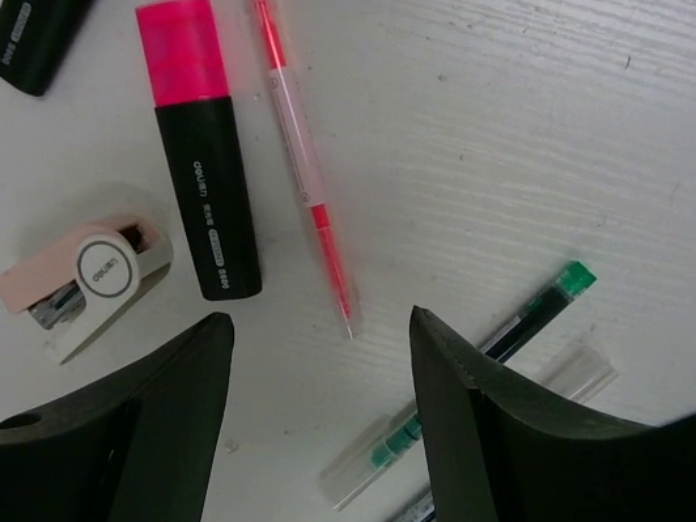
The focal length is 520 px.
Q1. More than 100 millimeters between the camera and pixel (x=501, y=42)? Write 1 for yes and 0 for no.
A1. 1

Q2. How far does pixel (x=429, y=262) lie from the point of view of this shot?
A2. 19.4 centimeters or so.

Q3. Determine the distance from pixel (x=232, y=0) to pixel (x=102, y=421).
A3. The distance is about 15.3 centimeters.

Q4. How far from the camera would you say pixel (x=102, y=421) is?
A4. Around 7.2 centimeters.

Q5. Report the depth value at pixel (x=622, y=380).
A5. Depth: 19.9 centimeters.

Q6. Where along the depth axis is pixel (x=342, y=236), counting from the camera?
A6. That's 19.4 centimeters.

